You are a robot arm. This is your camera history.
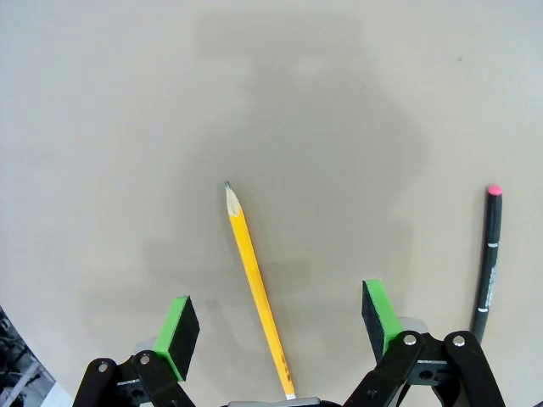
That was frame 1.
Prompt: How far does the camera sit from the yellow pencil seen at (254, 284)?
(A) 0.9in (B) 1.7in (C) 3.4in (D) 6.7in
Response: D

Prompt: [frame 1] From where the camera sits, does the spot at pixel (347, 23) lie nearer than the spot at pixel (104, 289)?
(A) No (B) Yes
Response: B

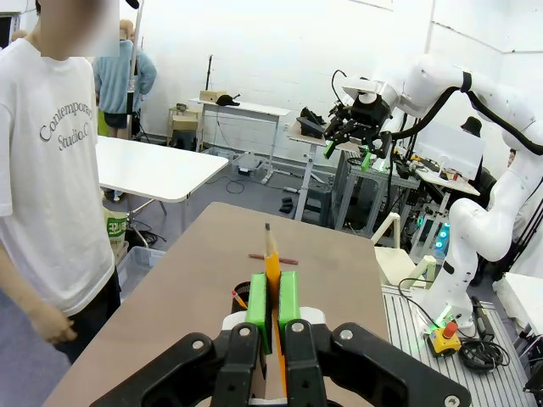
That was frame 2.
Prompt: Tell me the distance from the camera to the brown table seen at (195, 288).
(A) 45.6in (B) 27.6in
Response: B

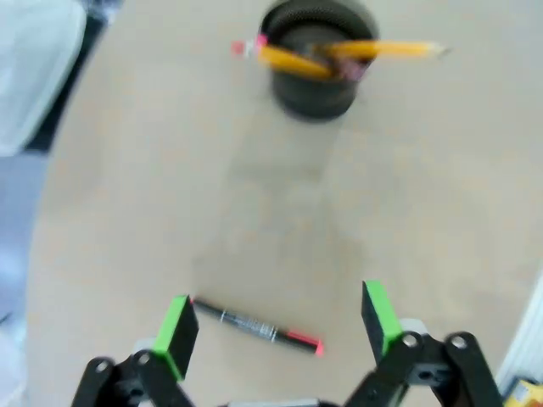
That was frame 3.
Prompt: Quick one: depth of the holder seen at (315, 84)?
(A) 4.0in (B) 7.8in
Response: B

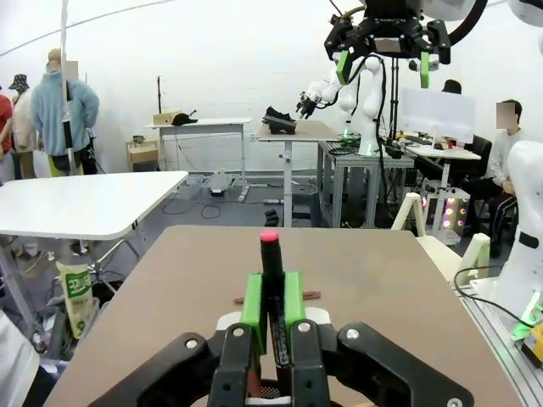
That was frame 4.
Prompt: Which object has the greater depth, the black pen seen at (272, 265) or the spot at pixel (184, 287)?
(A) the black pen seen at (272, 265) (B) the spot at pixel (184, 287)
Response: B

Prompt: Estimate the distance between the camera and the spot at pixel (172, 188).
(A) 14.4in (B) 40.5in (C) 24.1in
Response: B

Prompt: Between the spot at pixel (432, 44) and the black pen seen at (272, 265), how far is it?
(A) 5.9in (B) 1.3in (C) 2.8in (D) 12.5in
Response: D

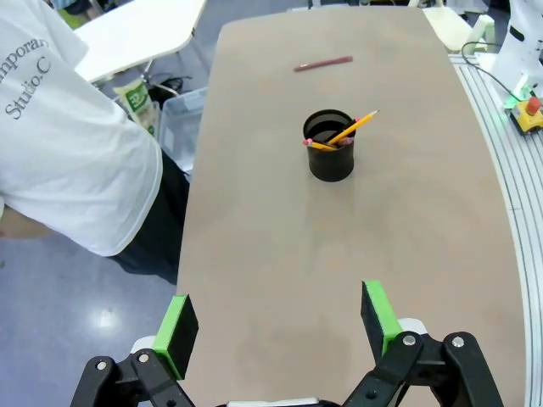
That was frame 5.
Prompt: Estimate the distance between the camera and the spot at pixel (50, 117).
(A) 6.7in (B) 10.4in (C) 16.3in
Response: C

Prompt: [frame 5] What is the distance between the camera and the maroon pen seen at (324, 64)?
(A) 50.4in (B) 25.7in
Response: B

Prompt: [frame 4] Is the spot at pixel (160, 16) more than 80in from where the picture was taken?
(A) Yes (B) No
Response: A

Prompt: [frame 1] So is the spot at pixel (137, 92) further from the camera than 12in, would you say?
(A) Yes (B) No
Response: B

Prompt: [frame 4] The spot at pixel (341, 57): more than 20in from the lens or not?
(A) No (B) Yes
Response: A

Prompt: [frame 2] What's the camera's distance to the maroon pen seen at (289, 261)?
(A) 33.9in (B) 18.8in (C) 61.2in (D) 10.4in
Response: A

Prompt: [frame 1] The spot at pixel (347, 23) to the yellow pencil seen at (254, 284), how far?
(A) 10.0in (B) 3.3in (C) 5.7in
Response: C

